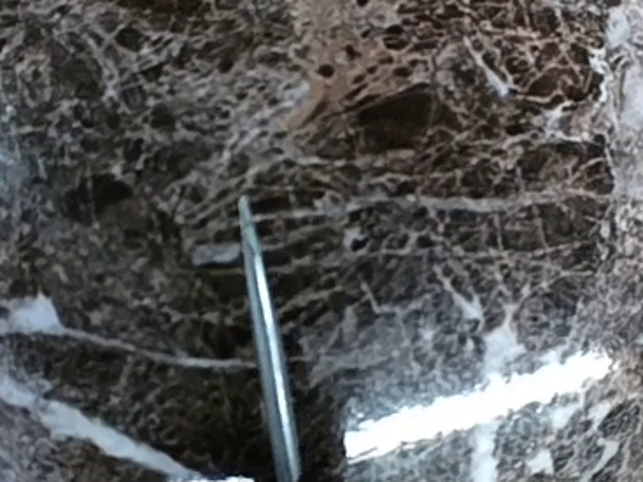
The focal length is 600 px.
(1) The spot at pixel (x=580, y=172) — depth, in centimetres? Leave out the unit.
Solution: 9.9
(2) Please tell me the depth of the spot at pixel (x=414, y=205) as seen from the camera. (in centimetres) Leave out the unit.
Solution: 9.4
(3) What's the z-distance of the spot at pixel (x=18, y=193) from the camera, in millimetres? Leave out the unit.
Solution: 81
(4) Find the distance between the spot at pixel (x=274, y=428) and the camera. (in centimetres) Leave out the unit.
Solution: 9.3
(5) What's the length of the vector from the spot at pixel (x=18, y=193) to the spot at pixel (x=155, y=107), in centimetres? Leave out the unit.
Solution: 2.4
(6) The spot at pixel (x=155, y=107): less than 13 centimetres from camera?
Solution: Yes.
